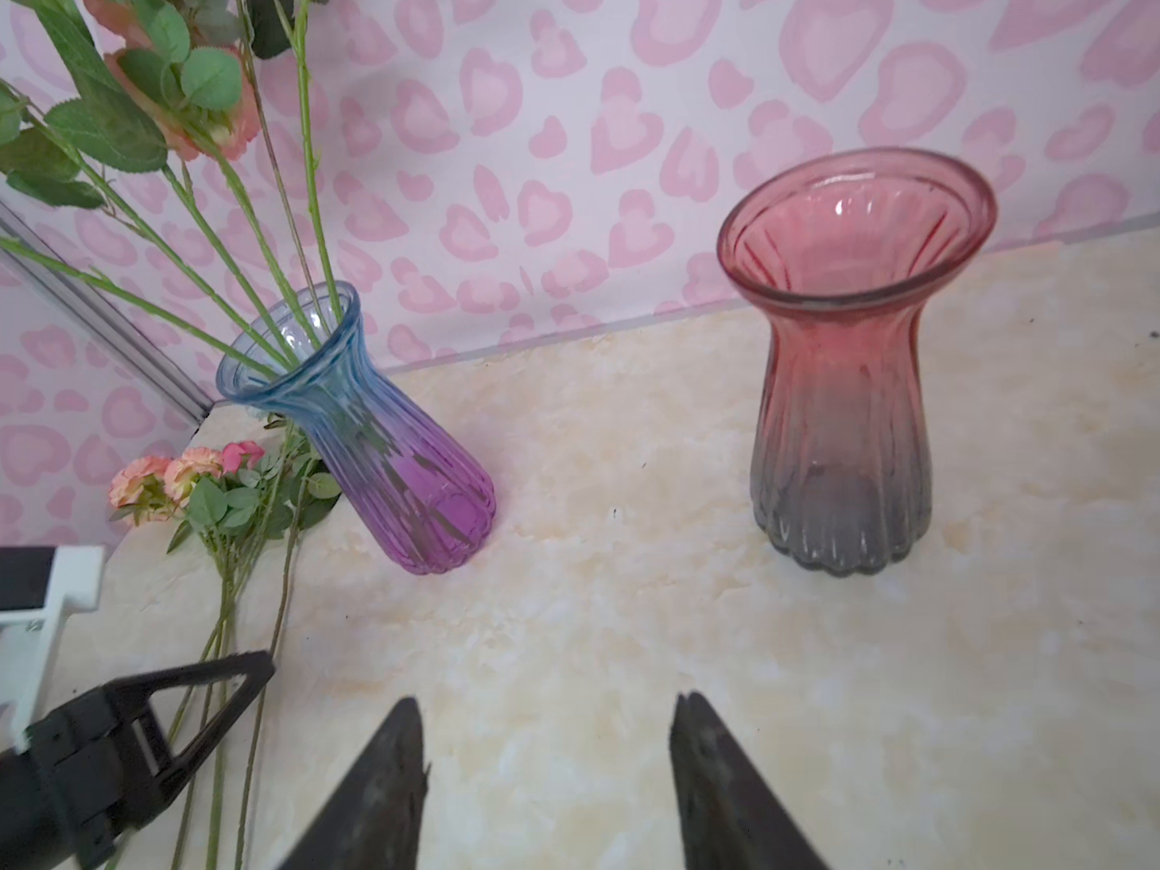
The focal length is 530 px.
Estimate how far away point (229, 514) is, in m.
0.578
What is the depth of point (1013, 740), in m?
0.263
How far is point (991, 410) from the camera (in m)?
0.369
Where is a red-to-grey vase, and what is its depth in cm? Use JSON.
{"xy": [844, 403], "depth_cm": 24.8}
